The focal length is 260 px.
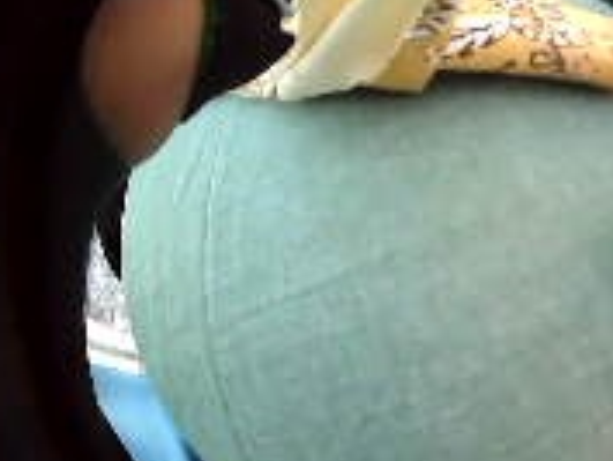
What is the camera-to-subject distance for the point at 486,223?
0.103 m

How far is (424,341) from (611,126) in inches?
6.97

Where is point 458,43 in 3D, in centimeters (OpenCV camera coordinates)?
(7.2, -11.1, 11.2)

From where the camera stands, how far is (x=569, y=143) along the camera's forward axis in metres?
0.089

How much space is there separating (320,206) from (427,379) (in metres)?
0.105

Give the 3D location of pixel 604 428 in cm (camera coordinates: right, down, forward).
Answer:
(10.7, 9.5, 4.3)

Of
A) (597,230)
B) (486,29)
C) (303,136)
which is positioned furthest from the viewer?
(303,136)

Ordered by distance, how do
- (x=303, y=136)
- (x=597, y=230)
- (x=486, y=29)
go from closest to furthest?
(x=597, y=230)
(x=486, y=29)
(x=303, y=136)

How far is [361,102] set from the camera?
0.566 ft

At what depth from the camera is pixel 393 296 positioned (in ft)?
0.383

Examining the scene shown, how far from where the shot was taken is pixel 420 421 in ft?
0.305

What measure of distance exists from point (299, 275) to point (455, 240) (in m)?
0.083

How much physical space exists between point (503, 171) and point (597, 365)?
4.36 inches

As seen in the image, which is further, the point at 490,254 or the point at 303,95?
the point at 303,95

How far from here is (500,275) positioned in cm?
9.3

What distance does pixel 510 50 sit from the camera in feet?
0.323

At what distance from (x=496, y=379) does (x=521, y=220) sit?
0.253 ft

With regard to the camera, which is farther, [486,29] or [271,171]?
[271,171]

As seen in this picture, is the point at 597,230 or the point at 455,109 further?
the point at 455,109

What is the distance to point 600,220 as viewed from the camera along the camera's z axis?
0.229ft

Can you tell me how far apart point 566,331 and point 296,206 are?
157 millimetres

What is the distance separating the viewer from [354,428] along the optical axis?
10.8 cm

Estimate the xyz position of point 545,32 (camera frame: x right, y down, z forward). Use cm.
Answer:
(12.4, -12.9, 8.6)
